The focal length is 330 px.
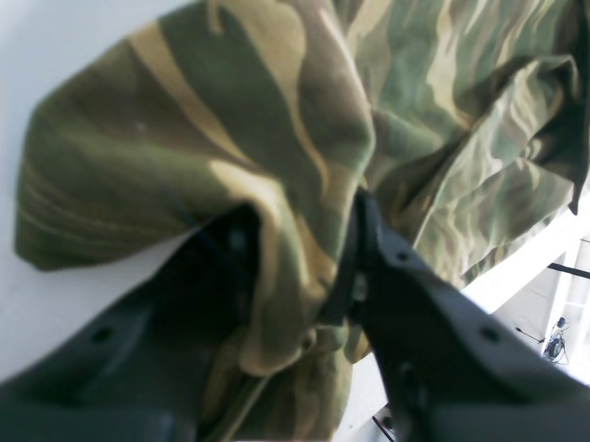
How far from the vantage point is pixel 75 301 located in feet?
0.31

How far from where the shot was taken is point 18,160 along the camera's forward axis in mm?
76

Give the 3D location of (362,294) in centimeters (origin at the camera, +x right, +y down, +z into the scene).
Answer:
(1.9, 2.1, 9.3)

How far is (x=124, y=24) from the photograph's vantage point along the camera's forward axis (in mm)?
81

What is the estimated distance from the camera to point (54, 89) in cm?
7.5

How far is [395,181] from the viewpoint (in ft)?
0.45

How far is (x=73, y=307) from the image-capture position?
0.312 feet

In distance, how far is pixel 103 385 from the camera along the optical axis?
0.172 ft

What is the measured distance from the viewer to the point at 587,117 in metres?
0.21

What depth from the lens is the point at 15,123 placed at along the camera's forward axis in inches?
2.99

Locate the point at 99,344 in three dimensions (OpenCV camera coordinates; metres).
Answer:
(-0.034, 0.022, 0.059)

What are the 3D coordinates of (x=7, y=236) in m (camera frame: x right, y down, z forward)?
(-0.070, 0.004, 0.082)

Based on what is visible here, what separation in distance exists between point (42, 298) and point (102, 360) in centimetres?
5.0
